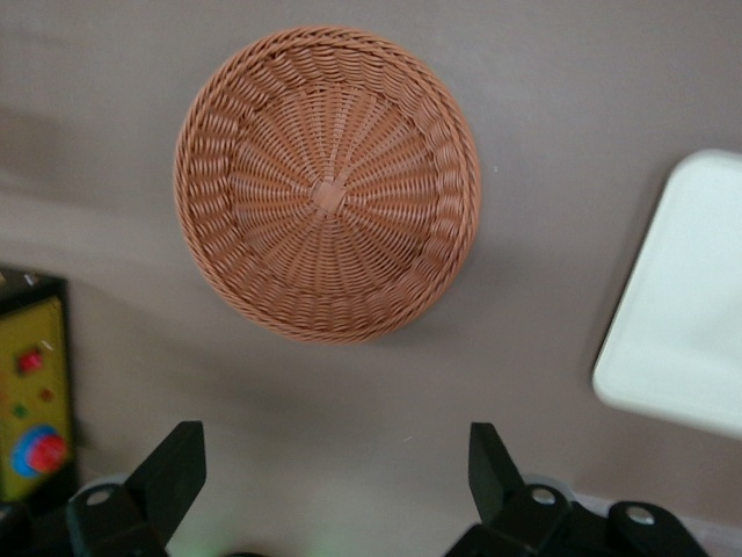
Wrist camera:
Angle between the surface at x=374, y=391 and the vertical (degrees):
90 degrees
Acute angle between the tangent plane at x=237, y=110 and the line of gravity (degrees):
37 degrees
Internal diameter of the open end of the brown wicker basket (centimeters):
27.4 cm
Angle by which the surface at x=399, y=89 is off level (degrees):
55 degrees
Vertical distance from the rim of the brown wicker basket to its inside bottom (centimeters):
4.7 cm
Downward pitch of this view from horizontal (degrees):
73 degrees
